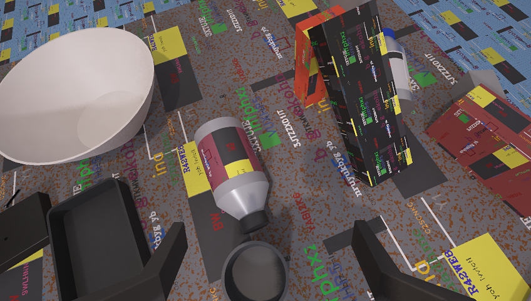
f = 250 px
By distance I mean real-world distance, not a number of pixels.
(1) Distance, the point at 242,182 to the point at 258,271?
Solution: approx. 4 inches
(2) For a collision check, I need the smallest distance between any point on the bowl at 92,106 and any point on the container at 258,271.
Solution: approx. 7 inches
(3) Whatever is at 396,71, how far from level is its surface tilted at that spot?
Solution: approx. 0°
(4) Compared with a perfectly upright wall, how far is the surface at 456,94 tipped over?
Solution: approx. 0°
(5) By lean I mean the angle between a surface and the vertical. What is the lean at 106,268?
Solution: approx. 90°
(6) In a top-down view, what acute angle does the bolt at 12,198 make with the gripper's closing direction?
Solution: approx. 69°
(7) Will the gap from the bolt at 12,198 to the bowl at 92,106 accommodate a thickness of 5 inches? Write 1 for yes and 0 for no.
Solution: 0
